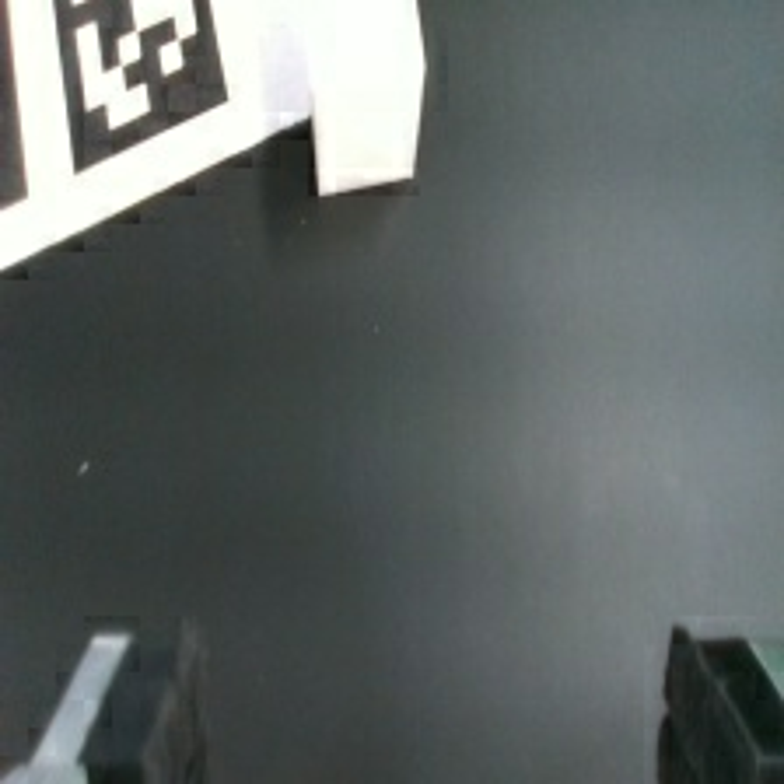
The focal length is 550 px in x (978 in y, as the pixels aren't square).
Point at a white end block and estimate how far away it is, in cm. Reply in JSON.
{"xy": [369, 124], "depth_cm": 15.6}
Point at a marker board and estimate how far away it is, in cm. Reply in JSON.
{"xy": [106, 106], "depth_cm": 17.4}
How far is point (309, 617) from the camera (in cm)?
14.6
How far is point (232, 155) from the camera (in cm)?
17.3
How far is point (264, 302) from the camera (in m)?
0.16
